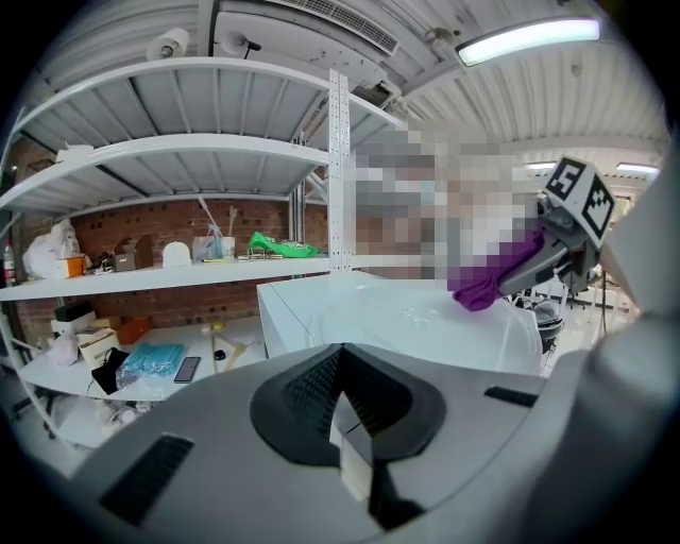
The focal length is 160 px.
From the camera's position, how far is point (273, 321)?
18.8 cm

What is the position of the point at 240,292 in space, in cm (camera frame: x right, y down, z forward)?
(-70.4, 17.6, 101.9)

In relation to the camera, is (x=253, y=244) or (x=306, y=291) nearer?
(x=306, y=291)

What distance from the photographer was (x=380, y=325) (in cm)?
17.2

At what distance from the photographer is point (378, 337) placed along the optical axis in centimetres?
15.3

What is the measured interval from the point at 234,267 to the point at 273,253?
0.18 metres

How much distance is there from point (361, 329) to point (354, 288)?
0.535ft

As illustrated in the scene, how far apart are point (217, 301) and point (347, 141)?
1229mm

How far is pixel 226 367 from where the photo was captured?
0.51m

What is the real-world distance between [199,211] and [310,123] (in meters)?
0.95

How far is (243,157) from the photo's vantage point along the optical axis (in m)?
0.51

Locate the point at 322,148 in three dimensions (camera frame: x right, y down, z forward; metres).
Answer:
(-0.146, -0.974, 1.122)

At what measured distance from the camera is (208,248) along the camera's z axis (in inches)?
21.49

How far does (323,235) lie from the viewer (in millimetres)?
1329

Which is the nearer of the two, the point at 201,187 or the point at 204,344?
the point at 204,344

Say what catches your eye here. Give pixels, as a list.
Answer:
- bunched purple knitted cloth [490, 281]
- round glass turntable plate [424, 320]

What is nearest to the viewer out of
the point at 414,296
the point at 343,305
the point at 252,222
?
the point at 343,305

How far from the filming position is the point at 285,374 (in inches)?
2.53
